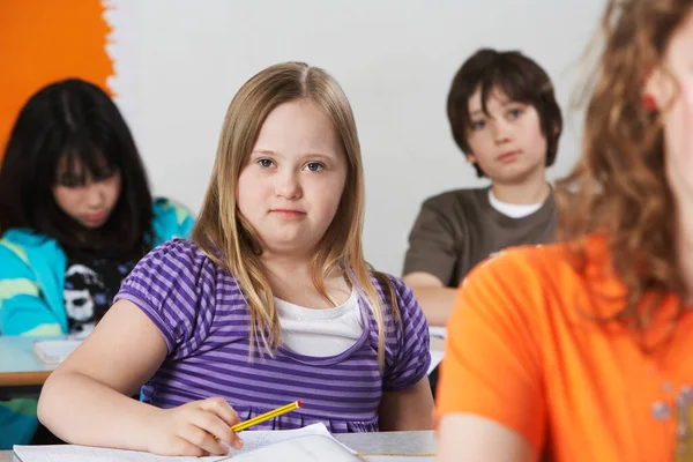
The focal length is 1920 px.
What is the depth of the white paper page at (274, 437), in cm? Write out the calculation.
Edge pixels: (229, 452), (330, 433)
Actual size ≈ 9.3 cm
Size in pixels = √((330 − 229)² + (452 − 433)²) = 103 px
Depth = focal length × actual size ÷ size in pixels = 1920 × 9.3 ÷ 103 = 173.4 cm
